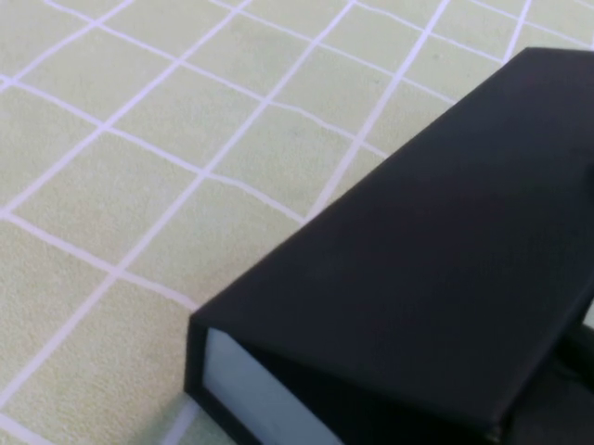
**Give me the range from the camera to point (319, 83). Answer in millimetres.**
approximately 230mm

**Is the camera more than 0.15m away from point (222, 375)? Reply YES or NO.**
NO

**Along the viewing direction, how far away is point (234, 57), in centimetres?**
approximately 23.2cm

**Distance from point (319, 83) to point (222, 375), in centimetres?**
approximately 14.6cm

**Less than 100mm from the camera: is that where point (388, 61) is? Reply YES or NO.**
NO

